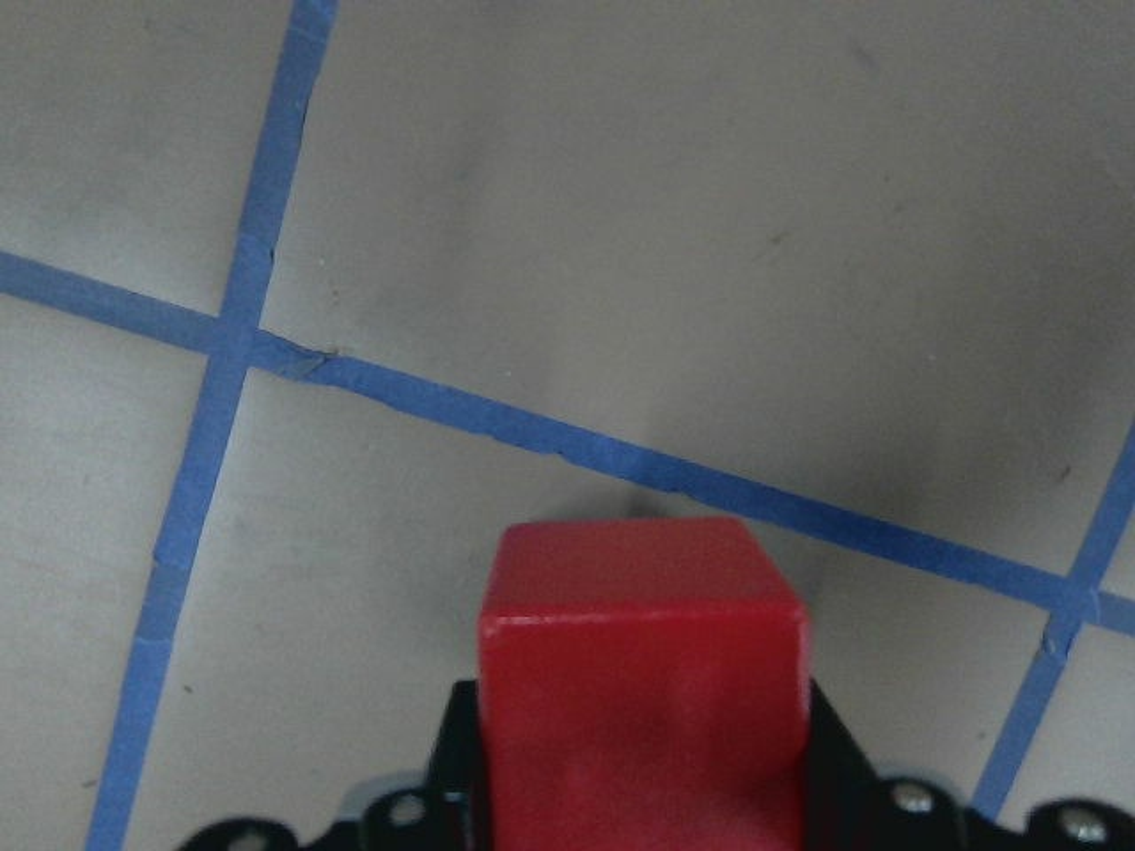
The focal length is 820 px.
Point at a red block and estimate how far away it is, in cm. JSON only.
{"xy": [644, 642], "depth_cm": 12.3}
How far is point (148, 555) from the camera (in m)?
0.216
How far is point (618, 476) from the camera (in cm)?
21.7
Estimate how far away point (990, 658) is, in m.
0.231
